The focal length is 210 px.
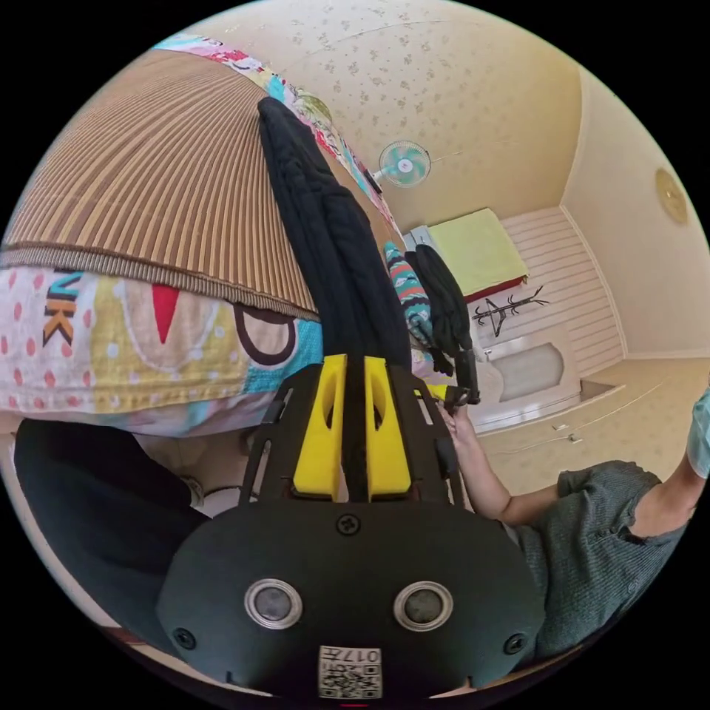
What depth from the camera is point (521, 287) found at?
192.4 cm

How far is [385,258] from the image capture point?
0.743 m

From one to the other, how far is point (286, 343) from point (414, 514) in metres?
0.191

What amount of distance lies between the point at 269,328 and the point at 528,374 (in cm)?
289.9

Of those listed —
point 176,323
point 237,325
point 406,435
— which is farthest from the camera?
point 237,325

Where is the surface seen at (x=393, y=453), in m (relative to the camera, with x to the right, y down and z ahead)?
(0.013, 0.033, 0.071)

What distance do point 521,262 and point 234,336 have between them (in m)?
2.685

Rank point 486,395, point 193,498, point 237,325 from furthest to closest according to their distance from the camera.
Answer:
point 486,395 → point 193,498 → point 237,325

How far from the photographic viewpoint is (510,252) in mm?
1747

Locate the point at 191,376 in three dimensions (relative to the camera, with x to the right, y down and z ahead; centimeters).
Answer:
(-12.7, 1.1, 12.8)

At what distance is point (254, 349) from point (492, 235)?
2.701 m

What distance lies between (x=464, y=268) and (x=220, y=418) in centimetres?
251.1

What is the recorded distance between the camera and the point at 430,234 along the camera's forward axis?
2.108 meters

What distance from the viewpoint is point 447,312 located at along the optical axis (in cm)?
65.2

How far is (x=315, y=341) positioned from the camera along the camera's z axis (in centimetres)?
24.1

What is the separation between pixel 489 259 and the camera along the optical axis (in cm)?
186.2

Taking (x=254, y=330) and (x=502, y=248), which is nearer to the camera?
(x=254, y=330)

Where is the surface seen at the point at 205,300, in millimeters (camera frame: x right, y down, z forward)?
(-116, -47, 130)

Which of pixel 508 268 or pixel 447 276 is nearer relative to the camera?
pixel 447 276

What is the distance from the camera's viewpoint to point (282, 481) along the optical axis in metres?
0.060

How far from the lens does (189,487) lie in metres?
0.413

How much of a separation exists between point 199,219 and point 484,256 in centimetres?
256.7

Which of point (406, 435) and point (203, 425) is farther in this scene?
point (203, 425)
